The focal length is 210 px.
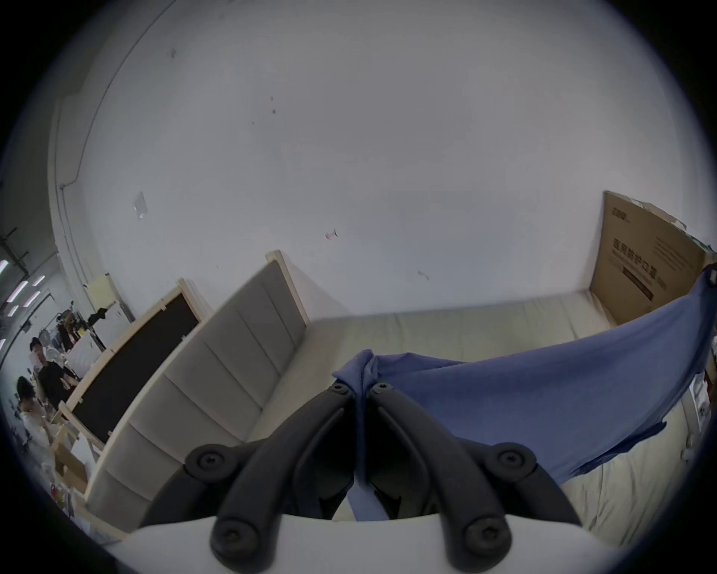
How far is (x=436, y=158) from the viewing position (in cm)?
59.9

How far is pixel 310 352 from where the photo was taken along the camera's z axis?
845 mm

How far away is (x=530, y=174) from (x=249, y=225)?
1.174m

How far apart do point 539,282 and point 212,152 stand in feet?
5.234

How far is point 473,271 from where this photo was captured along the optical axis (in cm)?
78.0

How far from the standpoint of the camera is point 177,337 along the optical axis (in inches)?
41.85

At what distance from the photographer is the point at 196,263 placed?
1.051 meters

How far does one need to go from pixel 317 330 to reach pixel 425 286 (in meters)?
0.525

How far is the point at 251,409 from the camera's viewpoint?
580mm

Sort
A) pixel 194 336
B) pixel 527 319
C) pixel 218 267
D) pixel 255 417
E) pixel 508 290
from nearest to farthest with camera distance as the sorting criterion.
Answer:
1. pixel 194 336
2. pixel 255 417
3. pixel 527 319
4. pixel 508 290
5. pixel 218 267

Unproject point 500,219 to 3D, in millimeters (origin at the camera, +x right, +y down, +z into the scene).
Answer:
(525, -255, 652)

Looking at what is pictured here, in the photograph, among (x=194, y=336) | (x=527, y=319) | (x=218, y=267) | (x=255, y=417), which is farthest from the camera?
(x=218, y=267)

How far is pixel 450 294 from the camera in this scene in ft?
2.798

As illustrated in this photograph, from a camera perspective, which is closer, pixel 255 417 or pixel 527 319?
pixel 255 417

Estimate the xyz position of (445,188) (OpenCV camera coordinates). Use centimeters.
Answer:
(29.9, -34.4, 64.6)

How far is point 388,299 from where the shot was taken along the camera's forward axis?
0.927m

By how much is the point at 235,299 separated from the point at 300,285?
0.378m

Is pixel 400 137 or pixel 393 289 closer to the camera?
pixel 400 137

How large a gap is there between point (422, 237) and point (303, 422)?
775 mm

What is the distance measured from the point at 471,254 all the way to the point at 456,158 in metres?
0.366

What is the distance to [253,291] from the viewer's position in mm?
703

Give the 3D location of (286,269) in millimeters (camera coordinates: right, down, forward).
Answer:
(-330, -85, 938)

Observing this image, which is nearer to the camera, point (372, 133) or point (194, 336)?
point (194, 336)
